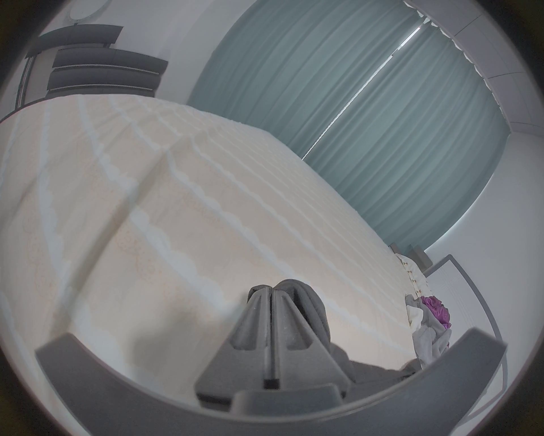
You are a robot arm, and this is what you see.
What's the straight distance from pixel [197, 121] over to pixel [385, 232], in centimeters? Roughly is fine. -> 178
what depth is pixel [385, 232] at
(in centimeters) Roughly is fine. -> 132
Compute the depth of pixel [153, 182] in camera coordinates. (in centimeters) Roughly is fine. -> 13
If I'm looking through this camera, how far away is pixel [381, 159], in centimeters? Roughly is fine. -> 107
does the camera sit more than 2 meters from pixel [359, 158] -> No
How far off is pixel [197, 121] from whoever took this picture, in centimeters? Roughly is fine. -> 33
